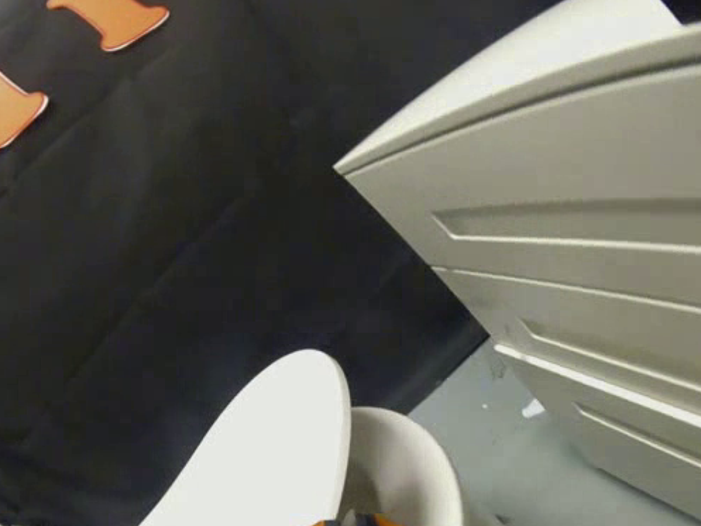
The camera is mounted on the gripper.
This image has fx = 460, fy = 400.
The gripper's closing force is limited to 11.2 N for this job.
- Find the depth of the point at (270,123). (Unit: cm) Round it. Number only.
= 95
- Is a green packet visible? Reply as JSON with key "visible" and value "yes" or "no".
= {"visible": "no"}
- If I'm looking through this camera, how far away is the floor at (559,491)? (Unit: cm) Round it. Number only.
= 55
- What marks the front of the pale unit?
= Long recessed grooves
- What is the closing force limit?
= The closing force limit is 11.2 N.
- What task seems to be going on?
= A gripper seems to be working close to a rounded white object beside a pale panelled unit.
